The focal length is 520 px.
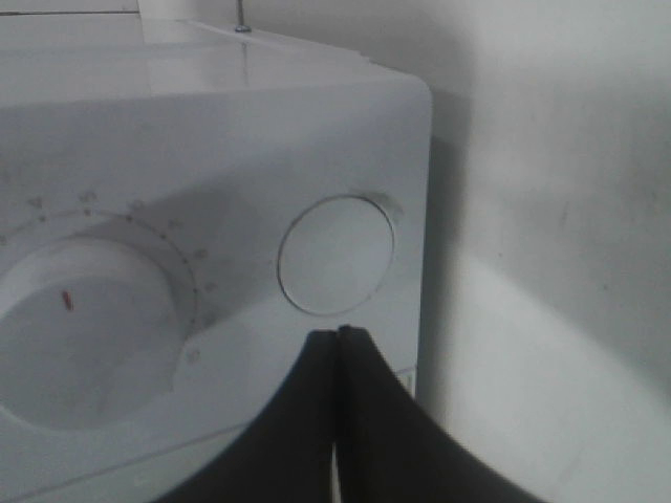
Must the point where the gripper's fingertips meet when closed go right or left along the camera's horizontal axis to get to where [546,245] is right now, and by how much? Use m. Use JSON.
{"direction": "right", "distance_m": 0.054}

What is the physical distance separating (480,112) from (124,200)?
9.8cm

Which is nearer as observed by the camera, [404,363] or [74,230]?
[74,230]

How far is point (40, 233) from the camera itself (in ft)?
0.361

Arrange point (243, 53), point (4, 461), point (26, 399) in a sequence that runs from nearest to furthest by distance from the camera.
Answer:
1. point (26, 399)
2. point (4, 461)
3. point (243, 53)

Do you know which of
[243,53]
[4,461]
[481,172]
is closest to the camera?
[4,461]

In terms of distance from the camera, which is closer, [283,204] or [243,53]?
[283,204]

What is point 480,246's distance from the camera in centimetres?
16.0

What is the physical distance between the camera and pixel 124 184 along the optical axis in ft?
0.374

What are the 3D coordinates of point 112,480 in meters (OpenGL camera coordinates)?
(-0.059, -0.066, -0.139)

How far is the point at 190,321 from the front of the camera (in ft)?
0.429

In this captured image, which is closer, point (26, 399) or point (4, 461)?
point (26, 399)

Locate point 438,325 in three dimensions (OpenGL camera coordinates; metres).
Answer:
(0.037, -0.034, -0.190)

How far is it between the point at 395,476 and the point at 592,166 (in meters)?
0.085

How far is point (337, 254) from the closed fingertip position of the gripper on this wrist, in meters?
0.034

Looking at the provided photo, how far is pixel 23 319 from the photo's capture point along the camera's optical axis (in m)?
0.100

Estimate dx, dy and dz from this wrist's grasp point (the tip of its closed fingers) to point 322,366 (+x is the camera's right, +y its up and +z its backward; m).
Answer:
(-0.003, 0.006, 0.024)

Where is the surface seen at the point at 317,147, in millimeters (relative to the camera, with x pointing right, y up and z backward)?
(-5, 21, -131)

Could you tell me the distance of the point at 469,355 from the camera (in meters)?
0.175

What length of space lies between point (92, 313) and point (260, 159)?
0.050 metres

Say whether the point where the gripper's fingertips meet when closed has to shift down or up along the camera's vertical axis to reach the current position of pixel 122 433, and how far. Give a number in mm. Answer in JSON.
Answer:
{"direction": "down", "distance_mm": 20}

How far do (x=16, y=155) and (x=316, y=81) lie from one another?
2.68 inches

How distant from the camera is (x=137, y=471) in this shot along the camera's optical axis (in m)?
0.142

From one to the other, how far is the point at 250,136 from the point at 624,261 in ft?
0.287

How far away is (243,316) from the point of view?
0.138 metres

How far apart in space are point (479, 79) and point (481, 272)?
5.7 centimetres

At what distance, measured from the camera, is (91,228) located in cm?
11.4
